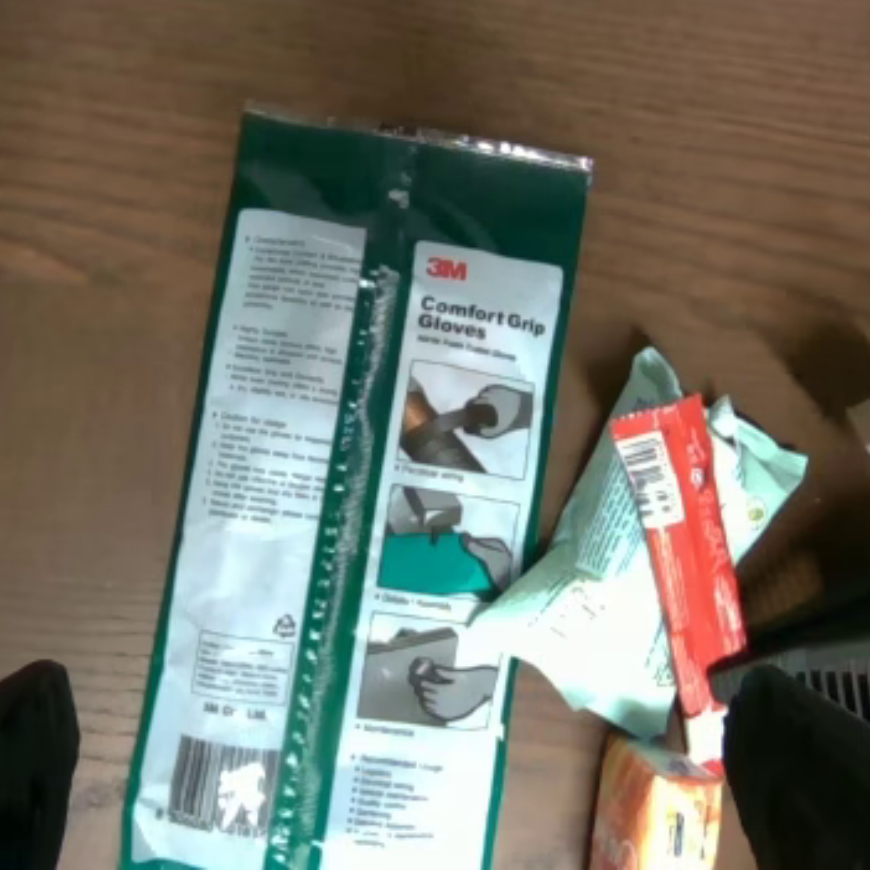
To drag the red packet located at (663, 435) away from the barcode located at (221, 782), should I pull it leftward in the picture?
Answer:
No.
If someone said the red packet located at (663, 435) is to the right of the barcode located at (221, 782) in this photo, would they be right?
Answer:
Yes.
Which of the barcode located at (221, 782) or the red packet located at (663, 435) sits with a smaller gap to the image's upper border?
Answer:
The red packet.
